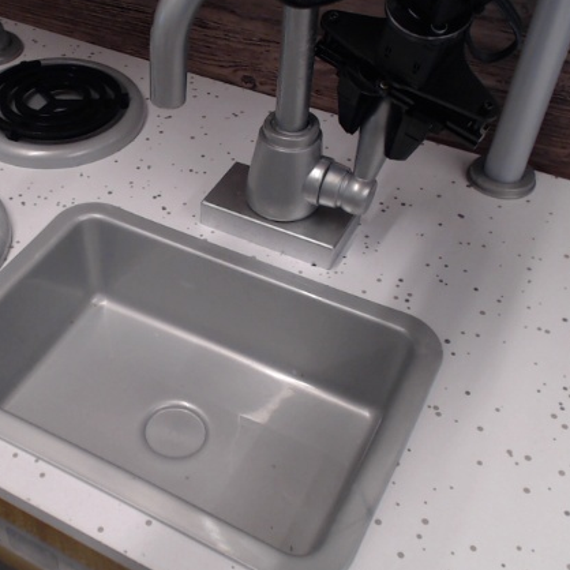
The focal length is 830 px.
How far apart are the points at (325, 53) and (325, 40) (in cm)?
0.8
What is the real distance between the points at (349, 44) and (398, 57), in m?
0.031
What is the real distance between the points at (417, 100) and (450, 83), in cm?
2.2
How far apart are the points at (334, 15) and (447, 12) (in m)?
0.080
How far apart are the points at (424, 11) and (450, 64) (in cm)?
5.6
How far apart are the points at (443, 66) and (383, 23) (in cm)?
3.9
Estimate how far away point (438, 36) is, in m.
0.375
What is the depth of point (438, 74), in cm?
41.8
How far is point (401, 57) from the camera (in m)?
0.406
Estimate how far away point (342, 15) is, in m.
0.434
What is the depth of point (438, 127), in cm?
43.7
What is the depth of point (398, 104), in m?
0.443
